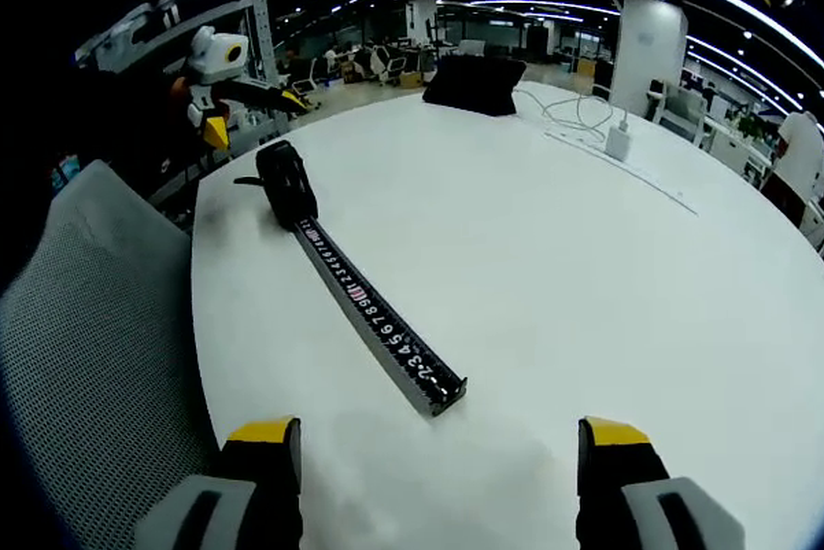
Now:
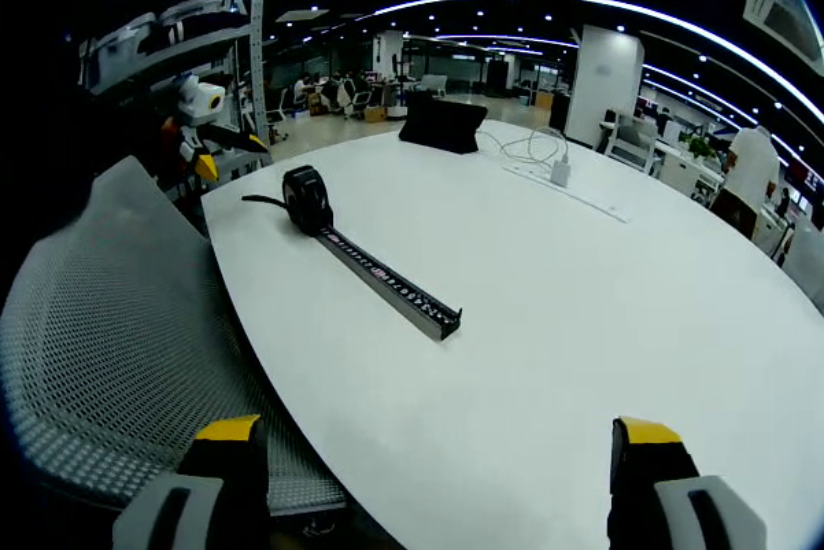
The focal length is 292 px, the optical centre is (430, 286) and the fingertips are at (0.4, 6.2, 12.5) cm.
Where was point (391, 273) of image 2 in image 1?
[369, 290]
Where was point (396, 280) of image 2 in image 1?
[374, 301]
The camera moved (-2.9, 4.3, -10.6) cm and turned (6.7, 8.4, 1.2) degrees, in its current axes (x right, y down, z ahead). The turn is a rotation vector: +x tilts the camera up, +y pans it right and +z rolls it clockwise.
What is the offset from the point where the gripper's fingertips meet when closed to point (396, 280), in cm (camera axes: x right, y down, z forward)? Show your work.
Match in image 1: (374, 301)
Lens distortion: small
With the camera's turn undone = (374, 301) rotated by (-6.7, -8.4, -1.2) degrees = (328, 339)
Disparity in x = 328 - 396 = -68 px
Pixels from centre = 328 - 430 = -102 px
Depth = (focal length * move right - pixels from centre * move ahead) / disparity = (292 * (-2.9) - (-102) * (-10.6)) / (-68) = (-846.8 - 1081.2) / (-68) = -1928 / (-68) = 28.4 cm
Right of the camera = (x - centre x) * depth / focal length = (396 - 430) * 28.4 / 292 = -3.3 cm
Down from the camera = (y - centre y) * depth / focal length = (280 - 286) * 28.4 / 292 = -0.6 cm
Offset = (right, down, depth) - fingertips = (-3.3, -0.6, 28.4) - (0.4, 6.2, 12.5) = (-3.7, -6.8, 15.9) cm
Would the fingertips close on that exact spot? no
